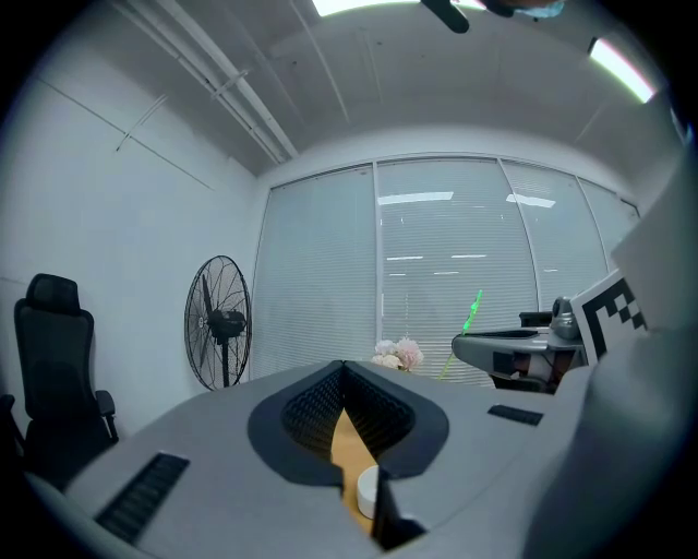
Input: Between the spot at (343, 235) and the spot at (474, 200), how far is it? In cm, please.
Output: Straight line: 103 cm.
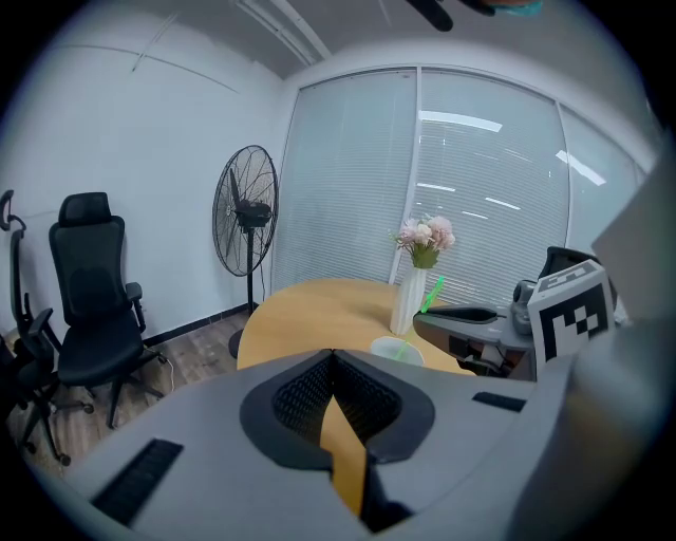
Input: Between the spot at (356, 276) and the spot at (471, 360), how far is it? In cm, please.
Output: Straight line: 104 cm.
